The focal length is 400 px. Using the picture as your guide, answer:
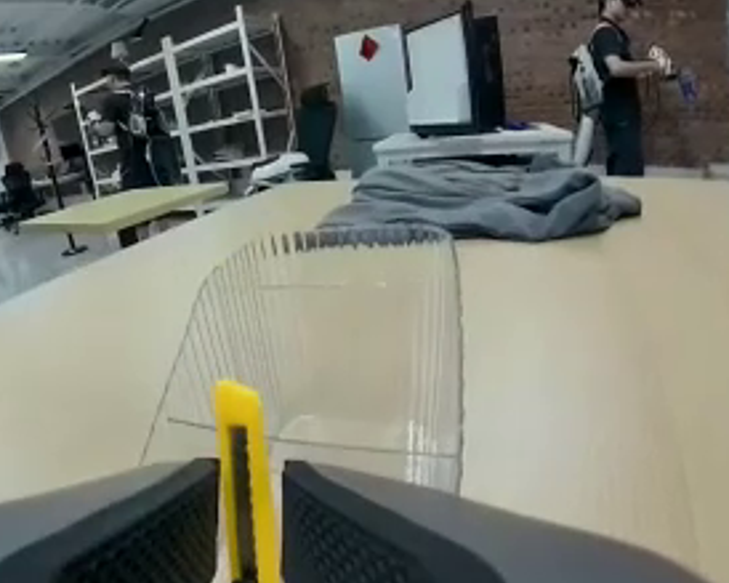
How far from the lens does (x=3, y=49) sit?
11.225 feet

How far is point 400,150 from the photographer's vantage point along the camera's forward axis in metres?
1.75

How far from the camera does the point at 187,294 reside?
424 millimetres

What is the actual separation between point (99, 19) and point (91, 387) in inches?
234.99

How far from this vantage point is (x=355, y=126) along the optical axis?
10.453 feet

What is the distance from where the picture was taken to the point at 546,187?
513 millimetres

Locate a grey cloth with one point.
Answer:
(493,198)

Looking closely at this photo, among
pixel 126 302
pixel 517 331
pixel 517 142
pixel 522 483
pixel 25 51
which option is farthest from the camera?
pixel 25 51

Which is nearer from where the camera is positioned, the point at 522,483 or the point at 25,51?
the point at 522,483

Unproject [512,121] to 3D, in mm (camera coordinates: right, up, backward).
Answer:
(1320, 1431, -3372)

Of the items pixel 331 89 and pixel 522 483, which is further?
pixel 331 89

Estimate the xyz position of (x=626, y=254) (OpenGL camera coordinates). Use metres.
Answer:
(0.289, 0.037, -0.429)

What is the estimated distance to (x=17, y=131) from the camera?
13.435 feet

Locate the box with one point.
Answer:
[328, 344]

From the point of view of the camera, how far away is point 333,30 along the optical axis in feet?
11.62

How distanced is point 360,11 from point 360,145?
4.660 ft

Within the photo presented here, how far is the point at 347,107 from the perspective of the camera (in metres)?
3.14

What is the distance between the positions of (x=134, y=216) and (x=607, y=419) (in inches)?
50.44

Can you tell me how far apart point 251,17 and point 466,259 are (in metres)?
4.41

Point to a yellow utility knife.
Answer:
(243, 509)
